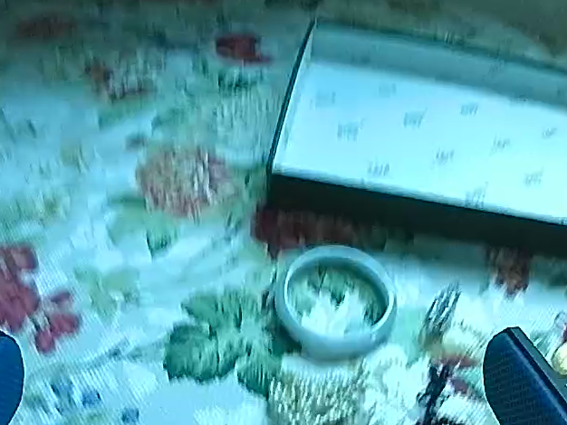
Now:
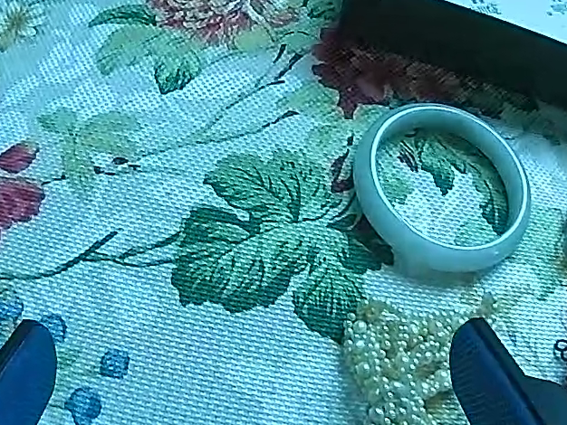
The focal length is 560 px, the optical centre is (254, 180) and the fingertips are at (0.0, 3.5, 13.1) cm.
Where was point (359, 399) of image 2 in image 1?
out of view
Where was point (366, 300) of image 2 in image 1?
[282, 372]
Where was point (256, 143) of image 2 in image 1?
[213, 282]
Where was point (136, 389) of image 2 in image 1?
out of view
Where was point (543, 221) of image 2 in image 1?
[411, 317]
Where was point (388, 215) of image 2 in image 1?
[297, 322]
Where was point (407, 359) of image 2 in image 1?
[307, 404]
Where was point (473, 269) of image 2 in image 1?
[357, 351]
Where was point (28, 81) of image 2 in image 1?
[64, 248]
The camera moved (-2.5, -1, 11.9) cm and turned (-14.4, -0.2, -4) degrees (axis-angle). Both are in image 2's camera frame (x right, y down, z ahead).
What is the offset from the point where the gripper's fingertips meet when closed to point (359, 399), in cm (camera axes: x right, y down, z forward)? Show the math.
In image 1: out of view, so can't triangulate
Depth ≈ 15.8 cm
Right of the camera ≈ 3.2 cm
Down from the camera ≈ 6.6 cm
Offset = (right, down, depth) − fingertips = (3.2, 6.6, 15.8) − (0.0, 3.5, 13.1) = (3.2, 3.1, 2.7) cm
Between the fingers? no
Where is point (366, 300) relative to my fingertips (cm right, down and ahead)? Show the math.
In image 1: (282, 372)
Lens distortion: small
Without the rotation = (282, 372) rotated by (14.4, 0.2, 4) degrees = (274, 226)
Shift in x = 274 − 366 = -92 px
Pixels from centre = 274 − 254 = 20 px
Depth = (focal length × move right − pixels from centre × move ahead) ÷ shift = (560 × (-2.5) − 20 × 11.9) ÷ (-92) = (-1400 − 238) ÷ (-92) = -1638 ÷ (-92) = 17.8 cm
Right of the camera ≈ 3.7 cm
Down from the camera ≈ 3.9 cm
Offset = (right, down, depth) − fingertips = (3.7, 3.9, 17.8) − (0.0, 3.5, 13.1) = (3.7, 0.4, 4.7) cm
Between the fingers? no
